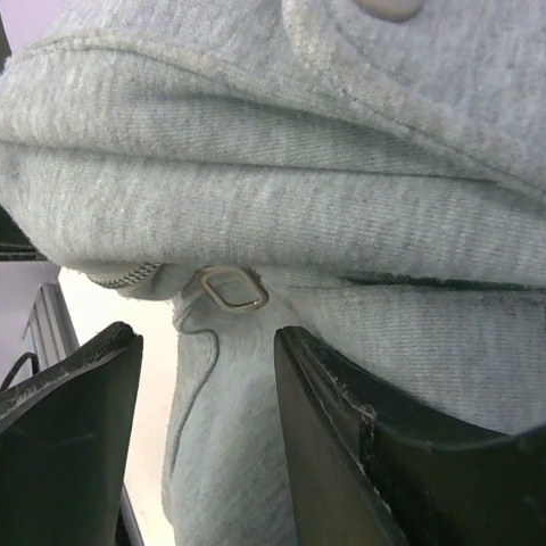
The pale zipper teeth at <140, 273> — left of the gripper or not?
yes
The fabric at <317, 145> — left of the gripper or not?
no
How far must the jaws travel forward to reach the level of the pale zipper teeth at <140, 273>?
I'd say 1.2 centimetres.
